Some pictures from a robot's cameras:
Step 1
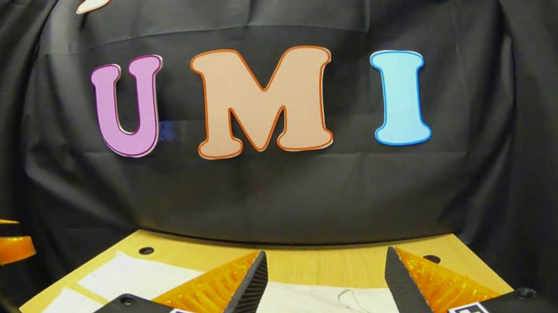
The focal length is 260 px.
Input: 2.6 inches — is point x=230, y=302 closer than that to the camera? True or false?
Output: False.
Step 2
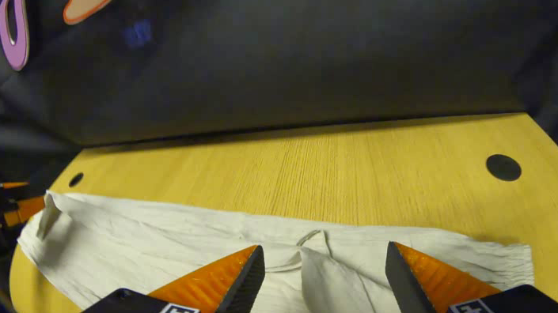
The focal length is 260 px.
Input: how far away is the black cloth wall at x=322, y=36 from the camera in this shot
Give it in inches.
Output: 10.7
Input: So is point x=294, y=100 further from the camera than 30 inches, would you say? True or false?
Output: False.
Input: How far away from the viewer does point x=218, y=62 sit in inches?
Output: 12.3
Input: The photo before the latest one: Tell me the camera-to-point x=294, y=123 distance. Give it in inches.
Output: 22.4
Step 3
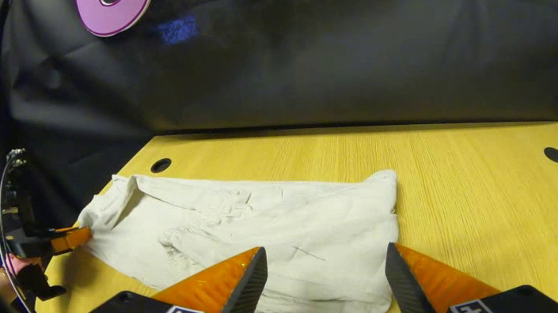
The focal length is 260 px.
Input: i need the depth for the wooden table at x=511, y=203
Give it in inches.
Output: 10.3
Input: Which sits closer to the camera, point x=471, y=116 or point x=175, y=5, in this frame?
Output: point x=175, y=5
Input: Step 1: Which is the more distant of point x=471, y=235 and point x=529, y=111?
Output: point x=471, y=235
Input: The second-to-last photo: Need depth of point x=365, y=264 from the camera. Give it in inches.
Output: 8.0
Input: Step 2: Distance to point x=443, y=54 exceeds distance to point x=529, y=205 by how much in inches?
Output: 2.8
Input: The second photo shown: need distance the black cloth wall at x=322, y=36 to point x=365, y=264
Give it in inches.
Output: 11.4
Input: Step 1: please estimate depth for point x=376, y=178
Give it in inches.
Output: 23.1
